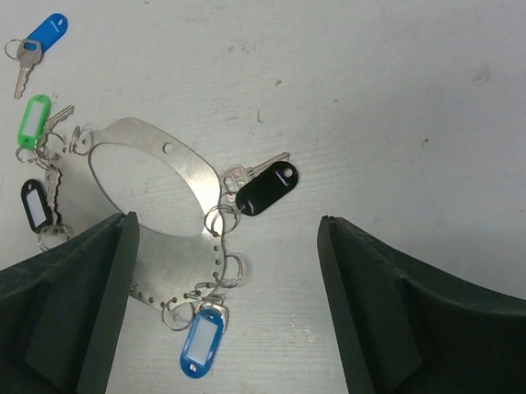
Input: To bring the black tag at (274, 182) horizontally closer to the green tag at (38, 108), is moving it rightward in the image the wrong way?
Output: yes
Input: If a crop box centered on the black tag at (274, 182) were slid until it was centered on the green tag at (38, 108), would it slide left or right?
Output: left
